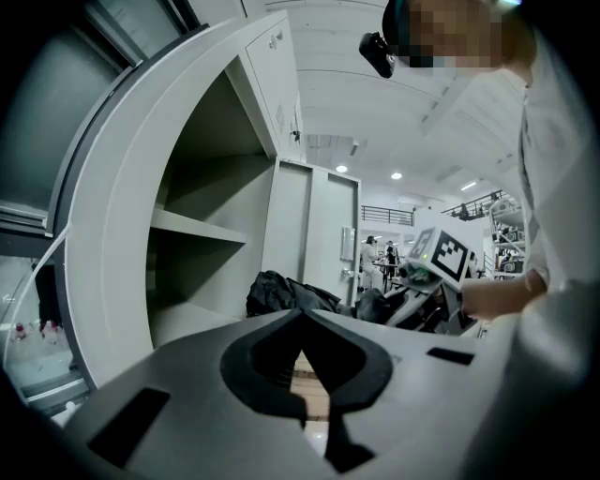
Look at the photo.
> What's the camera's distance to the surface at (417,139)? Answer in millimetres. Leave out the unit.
1437
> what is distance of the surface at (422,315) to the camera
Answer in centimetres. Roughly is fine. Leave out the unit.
13
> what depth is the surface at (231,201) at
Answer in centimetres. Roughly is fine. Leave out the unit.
35
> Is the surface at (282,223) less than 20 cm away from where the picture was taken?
nope
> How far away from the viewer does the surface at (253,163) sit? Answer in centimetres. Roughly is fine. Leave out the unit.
35
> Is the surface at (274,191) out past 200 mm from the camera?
yep
